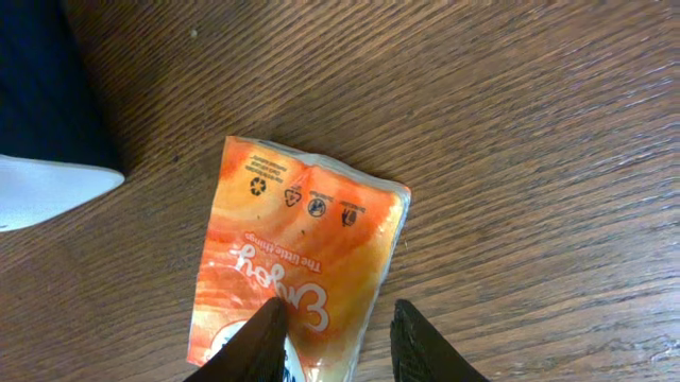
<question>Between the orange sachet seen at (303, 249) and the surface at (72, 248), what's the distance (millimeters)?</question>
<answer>It's about 135 mm.</answer>
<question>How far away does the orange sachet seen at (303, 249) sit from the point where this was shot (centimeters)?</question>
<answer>That's 9.7 cm.</answer>
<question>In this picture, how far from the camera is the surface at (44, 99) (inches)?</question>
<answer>Approximately 4.4 in.</answer>
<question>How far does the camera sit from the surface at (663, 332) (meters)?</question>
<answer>0.089 m from the camera.</answer>
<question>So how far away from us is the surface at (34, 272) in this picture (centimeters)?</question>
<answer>About 17.6 cm from the camera.</answer>
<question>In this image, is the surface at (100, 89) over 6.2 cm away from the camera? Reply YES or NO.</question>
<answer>YES</answer>
